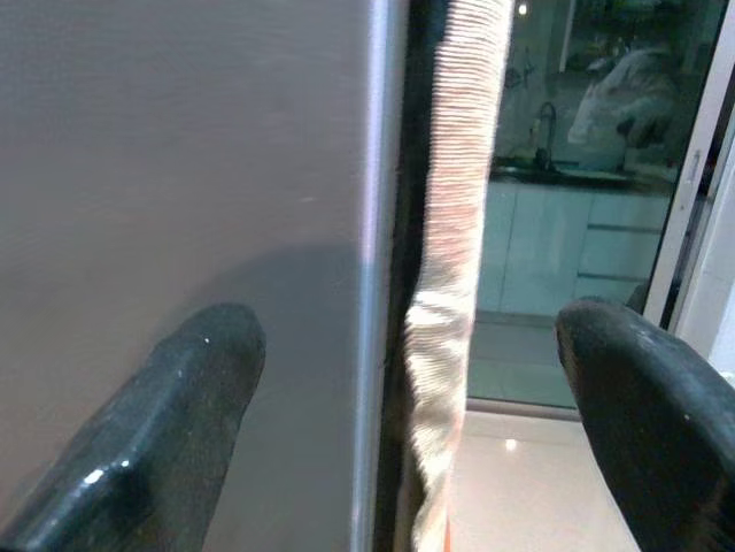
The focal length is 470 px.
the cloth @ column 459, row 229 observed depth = 0.17 m
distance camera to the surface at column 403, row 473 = 0.21 m
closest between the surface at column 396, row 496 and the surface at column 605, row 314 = The surface at column 605, row 314
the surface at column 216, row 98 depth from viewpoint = 0.15 m
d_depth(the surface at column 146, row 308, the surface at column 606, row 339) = 0.10 m
